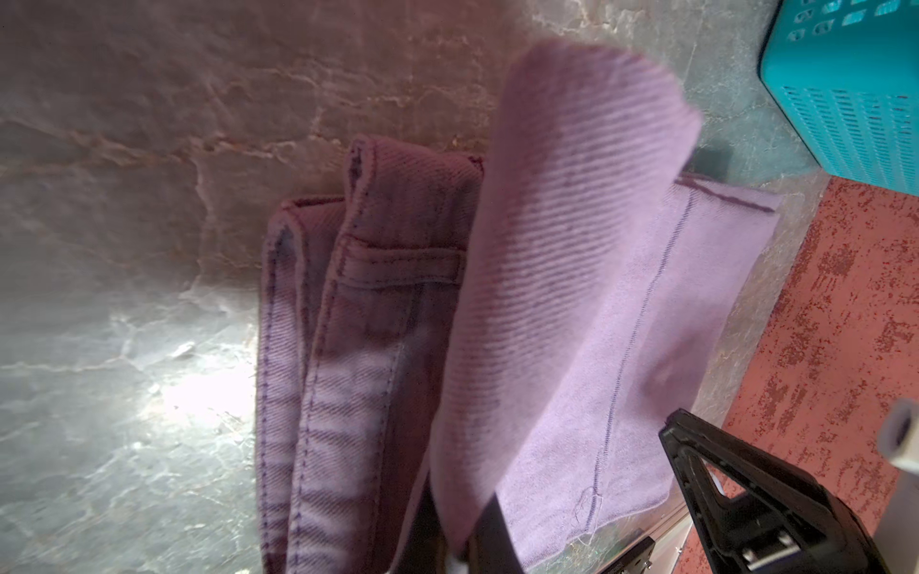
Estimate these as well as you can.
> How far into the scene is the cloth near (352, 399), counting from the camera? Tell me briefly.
Close to 103 millimeters.
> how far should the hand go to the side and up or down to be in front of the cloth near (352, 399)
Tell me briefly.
Adjust 32 millimeters left and 11 millimeters up.
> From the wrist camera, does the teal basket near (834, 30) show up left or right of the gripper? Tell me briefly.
Confirmed: right.
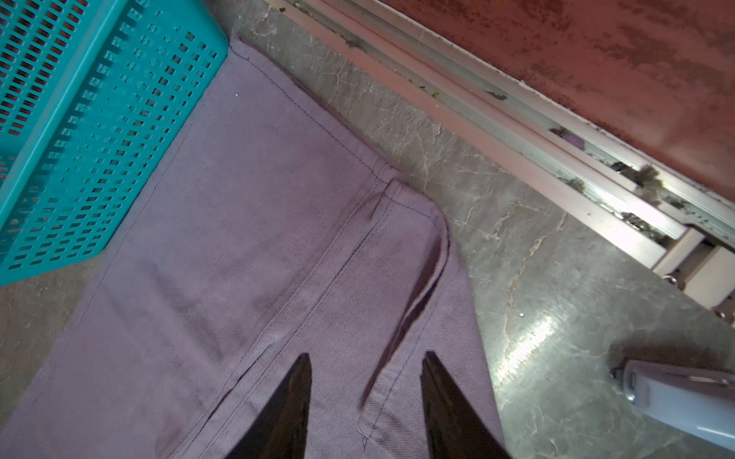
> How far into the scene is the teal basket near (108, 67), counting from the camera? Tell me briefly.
Close to 184 millimeters.
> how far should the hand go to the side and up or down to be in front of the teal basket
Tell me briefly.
Adjust 179 millimeters left and 97 millimeters up.
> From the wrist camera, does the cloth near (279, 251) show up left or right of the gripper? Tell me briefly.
Confirmed: left.
